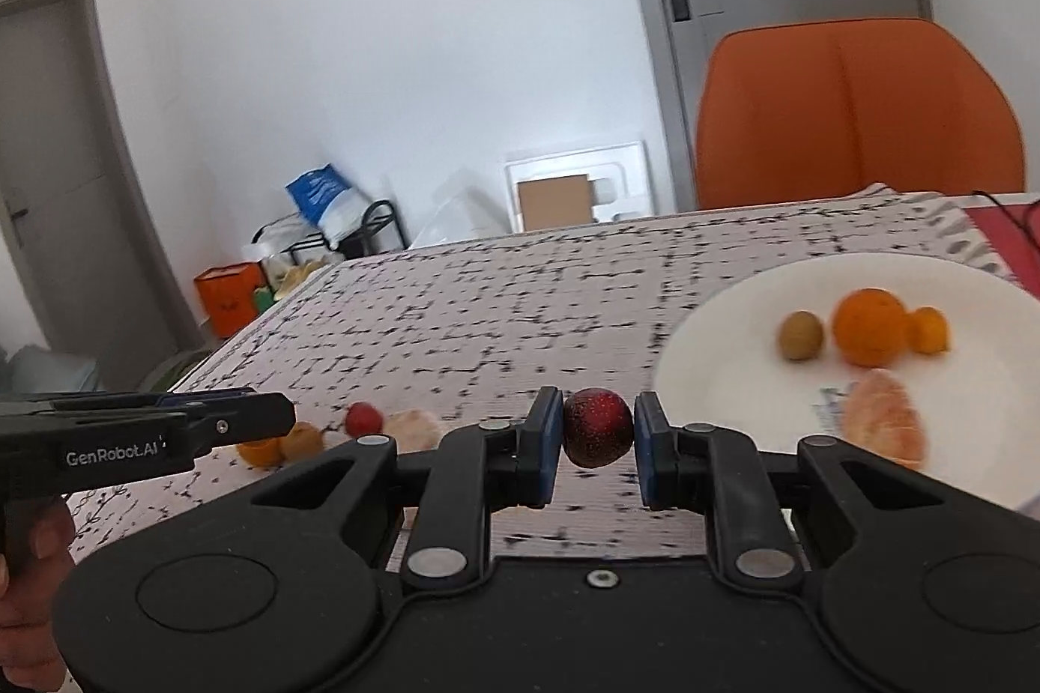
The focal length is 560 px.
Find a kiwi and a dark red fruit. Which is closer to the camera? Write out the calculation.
Kiwi: pixel (802, 334), depth: about 27.7 cm
Dark red fruit: pixel (596, 426), depth: about 12.2 cm
Comparison: 12.2 < 27.7
Closer to the camera: dark red fruit
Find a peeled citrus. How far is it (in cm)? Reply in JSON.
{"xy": [884, 426], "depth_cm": 20.5}
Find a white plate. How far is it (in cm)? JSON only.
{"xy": [1036, 386], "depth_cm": 19.4}
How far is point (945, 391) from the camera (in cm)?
23.2
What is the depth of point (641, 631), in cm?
4.7
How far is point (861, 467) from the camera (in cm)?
7.8
